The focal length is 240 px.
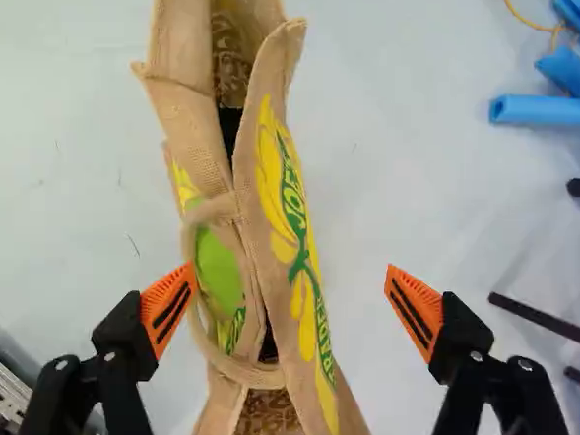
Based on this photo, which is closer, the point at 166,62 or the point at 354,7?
the point at 166,62

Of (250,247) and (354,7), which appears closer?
(250,247)

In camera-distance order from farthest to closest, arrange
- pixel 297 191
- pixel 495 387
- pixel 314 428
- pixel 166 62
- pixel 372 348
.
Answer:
1. pixel 372 348
2. pixel 297 191
3. pixel 314 428
4. pixel 166 62
5. pixel 495 387

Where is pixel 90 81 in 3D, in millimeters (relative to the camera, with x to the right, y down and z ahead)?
(-352, -240, 409)

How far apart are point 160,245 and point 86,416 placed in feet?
1.279

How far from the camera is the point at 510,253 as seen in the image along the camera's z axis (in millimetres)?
580

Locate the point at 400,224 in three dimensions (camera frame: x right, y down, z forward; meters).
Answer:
(0.245, 0.017, 0.522)

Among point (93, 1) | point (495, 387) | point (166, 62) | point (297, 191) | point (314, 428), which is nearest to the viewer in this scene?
point (495, 387)

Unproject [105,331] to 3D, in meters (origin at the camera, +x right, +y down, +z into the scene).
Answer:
(-0.083, 0.052, 0.105)

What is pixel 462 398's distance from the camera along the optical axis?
0.283 feet

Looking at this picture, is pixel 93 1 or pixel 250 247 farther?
pixel 93 1

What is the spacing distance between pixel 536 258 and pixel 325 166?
61.7cm

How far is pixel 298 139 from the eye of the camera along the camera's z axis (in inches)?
18.45

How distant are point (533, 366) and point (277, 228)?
0.554ft

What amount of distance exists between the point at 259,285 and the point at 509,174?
0.677 meters

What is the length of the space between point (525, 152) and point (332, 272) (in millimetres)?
549

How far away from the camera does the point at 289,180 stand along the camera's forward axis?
0.864 ft

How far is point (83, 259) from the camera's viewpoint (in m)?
0.434

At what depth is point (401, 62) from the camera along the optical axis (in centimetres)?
48.1

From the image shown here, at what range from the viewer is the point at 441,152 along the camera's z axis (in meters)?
0.517

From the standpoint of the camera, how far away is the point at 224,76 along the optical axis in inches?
7.90

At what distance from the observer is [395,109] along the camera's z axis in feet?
1.609

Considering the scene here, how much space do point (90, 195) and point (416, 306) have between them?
0.538 meters
